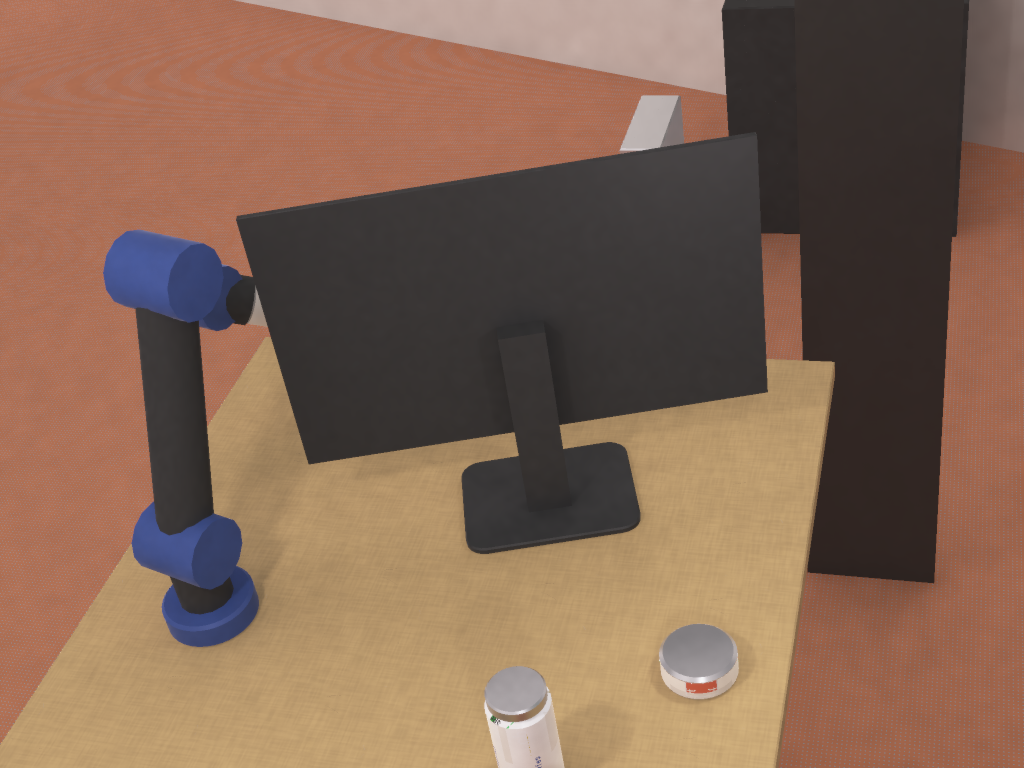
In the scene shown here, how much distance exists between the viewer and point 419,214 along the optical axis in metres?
1.579

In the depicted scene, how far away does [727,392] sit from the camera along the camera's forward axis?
175.9 cm

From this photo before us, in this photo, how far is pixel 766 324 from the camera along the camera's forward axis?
3669 mm

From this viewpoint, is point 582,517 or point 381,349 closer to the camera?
point 381,349

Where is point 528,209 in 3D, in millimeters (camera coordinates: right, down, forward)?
(18, -192, 1586)

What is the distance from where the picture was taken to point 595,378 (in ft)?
5.680

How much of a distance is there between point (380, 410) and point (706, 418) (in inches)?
18.20

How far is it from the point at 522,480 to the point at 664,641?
36.0 centimetres

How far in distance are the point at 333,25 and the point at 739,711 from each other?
4.546 meters

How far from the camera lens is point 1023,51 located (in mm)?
3982

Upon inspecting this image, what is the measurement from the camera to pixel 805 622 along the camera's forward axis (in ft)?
9.386

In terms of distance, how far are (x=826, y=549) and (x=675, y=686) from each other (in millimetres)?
1430

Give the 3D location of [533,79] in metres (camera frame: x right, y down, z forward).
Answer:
(0.075, -1.056, 4.992)

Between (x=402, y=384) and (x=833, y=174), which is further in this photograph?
(x=833, y=174)

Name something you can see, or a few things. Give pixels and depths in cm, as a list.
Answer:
- jar (522, 720): 139.9 cm

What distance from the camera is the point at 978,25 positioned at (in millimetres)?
4021

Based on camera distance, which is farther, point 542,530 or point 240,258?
point 240,258

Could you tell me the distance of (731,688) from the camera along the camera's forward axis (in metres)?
1.562
